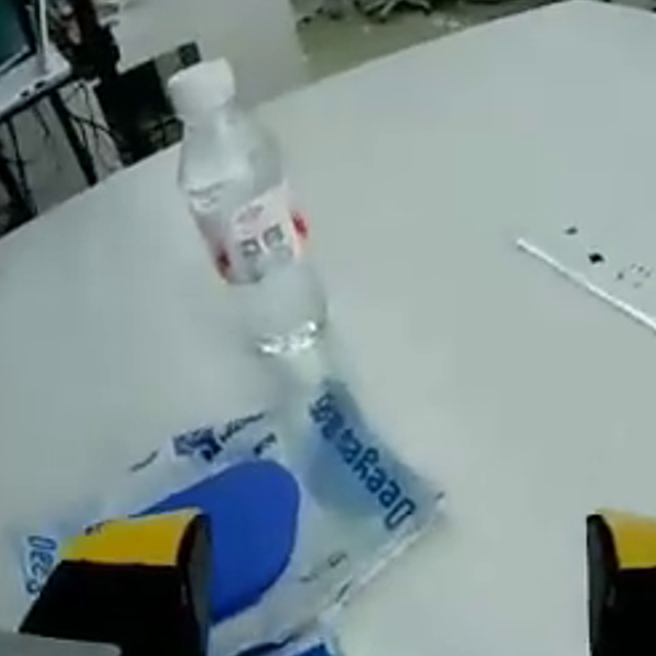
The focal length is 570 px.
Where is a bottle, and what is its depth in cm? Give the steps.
Location: (246, 217)
Edge pixels: (198, 227), (287, 192)
Size in the image = √((287 - 198)² + (227 - 192)²) = 96 px
Real size ≈ 5.1 cm
Depth = focal length · real size / size in the image = 570 · 5.1 / 96 = 30.3 cm
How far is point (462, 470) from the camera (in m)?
0.264
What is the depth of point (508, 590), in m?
0.211
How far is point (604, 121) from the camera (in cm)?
52.1
